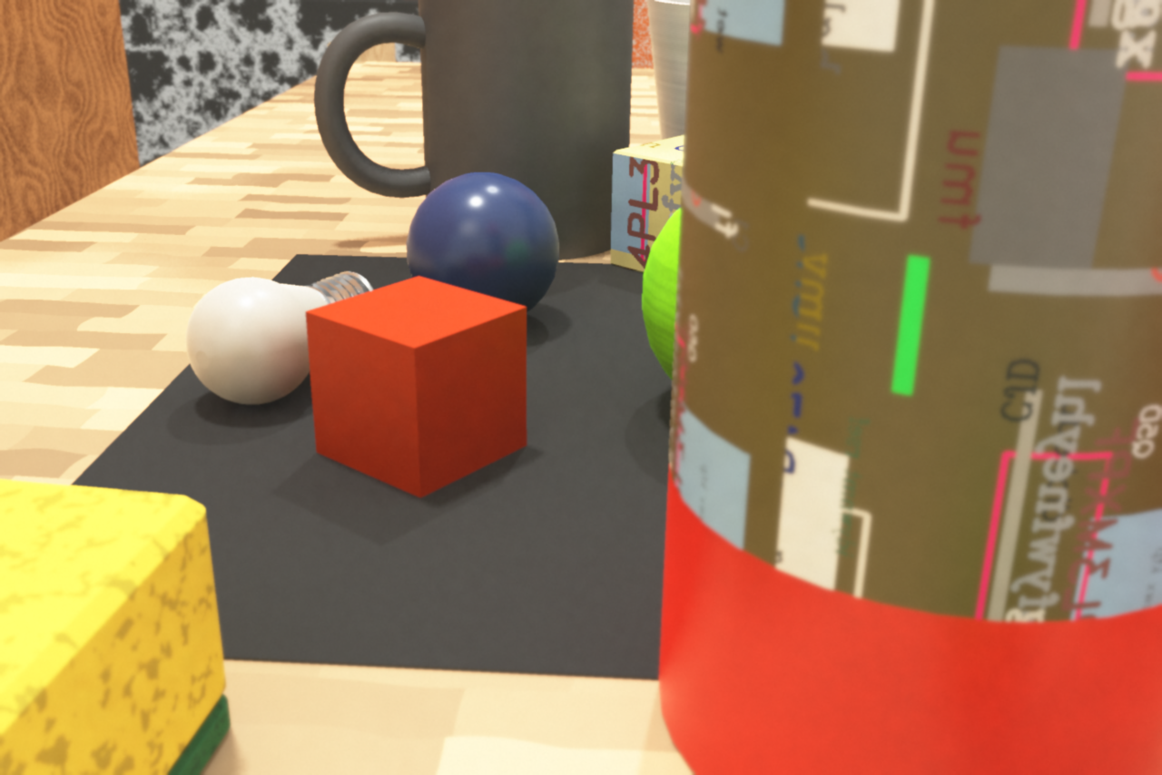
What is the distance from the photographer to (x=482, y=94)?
385 mm

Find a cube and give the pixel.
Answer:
(418, 382)

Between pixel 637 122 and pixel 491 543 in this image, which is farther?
pixel 637 122

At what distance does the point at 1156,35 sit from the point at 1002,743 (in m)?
0.082

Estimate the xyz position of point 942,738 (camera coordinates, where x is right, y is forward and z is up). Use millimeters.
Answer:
(43, 145, -42)

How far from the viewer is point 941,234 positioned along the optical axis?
12.3cm

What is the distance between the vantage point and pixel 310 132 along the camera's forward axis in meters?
0.607

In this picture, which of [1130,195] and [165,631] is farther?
[165,631]

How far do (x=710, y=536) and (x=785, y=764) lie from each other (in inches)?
1.22

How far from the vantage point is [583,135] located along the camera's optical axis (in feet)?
1.292

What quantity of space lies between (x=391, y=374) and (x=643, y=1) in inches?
109.27

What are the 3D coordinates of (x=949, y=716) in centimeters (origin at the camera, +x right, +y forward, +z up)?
(4.4, 14.3, -3.9)

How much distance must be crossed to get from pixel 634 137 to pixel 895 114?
1.623 ft

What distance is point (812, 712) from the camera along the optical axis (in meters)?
0.150

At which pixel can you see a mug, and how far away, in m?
(502,103), 0.385 m

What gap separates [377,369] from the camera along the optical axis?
9.61 inches

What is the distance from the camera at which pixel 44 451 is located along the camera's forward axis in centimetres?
26.6

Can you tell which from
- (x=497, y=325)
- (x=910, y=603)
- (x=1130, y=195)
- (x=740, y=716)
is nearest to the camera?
(x=1130, y=195)

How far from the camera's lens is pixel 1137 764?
5.99 inches
